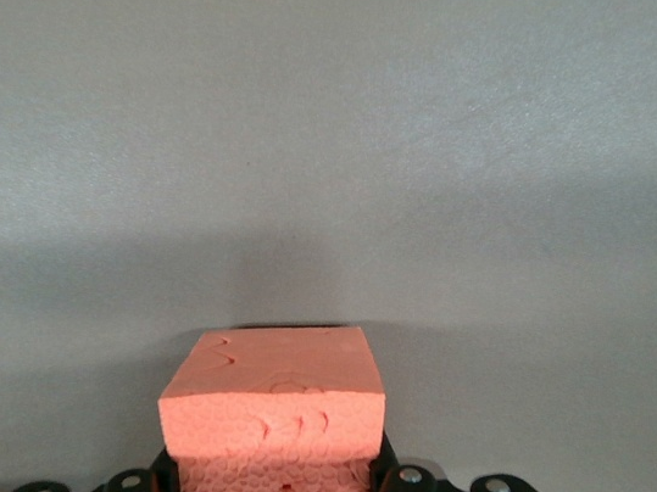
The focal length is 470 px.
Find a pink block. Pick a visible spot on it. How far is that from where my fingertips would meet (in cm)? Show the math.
Where the fingertips would meet: pixel (282, 432), depth ≈ 16.4 cm
Pink block: pixel (271, 412), depth ≈ 11.6 cm
Ahead = object depth − fingertip depth = 11.6 − 16.4 = -4.8 cm
Right of the fingertips ≈ 0.0 cm
Down from the fingertips ≈ -2.2 cm
Distance = √(ahead² + right² + down²) = √((-4.8)² + 0.0² + (-2.2)²) = 5.3 cm
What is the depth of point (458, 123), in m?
0.180
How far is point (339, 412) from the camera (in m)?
0.117
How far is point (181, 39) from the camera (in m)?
0.177
